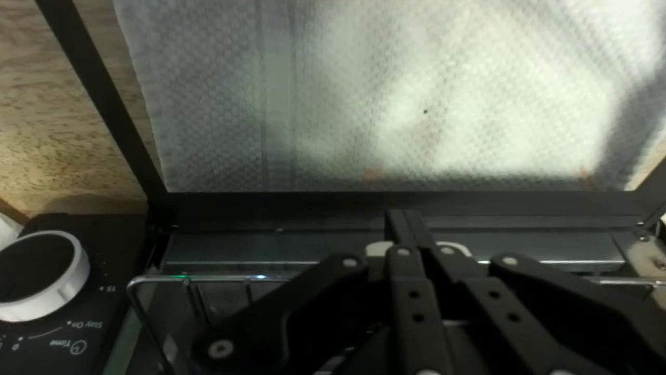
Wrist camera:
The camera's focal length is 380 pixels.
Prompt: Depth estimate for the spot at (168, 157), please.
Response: 21.3 cm.

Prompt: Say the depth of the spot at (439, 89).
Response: 19.0 cm.

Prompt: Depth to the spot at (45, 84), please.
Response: 19.4 cm.

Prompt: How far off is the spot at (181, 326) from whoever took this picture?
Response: 22.5 cm.

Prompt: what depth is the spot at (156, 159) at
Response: 21.8 cm.

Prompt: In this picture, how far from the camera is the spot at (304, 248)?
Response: 21.7 cm.

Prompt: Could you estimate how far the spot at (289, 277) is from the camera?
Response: 21.0 cm.

